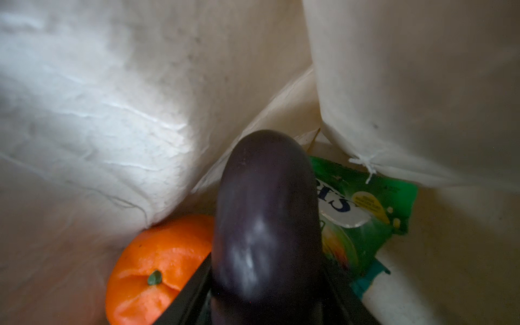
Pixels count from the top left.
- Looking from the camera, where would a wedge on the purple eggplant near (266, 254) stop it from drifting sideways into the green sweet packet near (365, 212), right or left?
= right
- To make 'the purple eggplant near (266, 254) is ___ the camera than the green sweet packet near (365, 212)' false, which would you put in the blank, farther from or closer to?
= farther from
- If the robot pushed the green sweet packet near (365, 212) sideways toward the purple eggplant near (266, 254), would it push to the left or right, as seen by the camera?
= left
